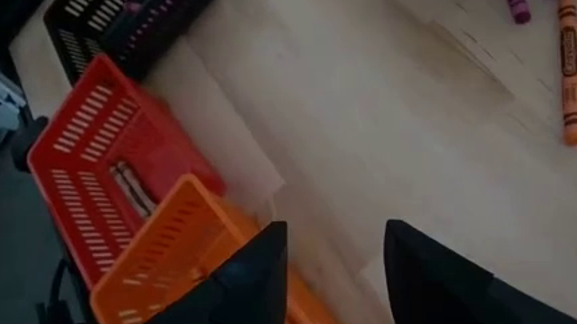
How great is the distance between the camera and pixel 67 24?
0.420m

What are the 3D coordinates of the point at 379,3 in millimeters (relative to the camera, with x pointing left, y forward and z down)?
(-63, 298, -109)

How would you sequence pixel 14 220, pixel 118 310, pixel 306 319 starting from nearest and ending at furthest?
pixel 306 319 → pixel 118 310 → pixel 14 220

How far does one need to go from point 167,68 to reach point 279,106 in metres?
0.130

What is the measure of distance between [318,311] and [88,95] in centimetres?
25.5

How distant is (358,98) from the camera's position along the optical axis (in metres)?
0.290

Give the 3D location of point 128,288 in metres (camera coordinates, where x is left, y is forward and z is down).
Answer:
(0.107, 0.295, 0.085)

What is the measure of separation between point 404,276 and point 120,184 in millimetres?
326

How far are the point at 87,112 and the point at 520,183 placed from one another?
0.327m

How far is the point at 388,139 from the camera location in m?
0.273

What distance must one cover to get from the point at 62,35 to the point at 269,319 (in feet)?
1.355

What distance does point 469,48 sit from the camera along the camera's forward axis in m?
0.260

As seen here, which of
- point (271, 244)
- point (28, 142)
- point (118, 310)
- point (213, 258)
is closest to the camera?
point (271, 244)

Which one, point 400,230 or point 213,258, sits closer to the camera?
point 400,230

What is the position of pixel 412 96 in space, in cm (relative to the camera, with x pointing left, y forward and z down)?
(-7.8, 27.2, -4.1)

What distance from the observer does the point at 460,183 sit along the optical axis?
24.6cm

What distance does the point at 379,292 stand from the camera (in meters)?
0.254

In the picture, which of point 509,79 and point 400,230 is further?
point 509,79

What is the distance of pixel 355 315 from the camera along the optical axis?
0.258 meters

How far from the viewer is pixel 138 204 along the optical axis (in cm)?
35.5

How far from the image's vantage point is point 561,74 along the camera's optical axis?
23.2cm

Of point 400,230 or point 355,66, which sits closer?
point 400,230

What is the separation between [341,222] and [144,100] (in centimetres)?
16.8
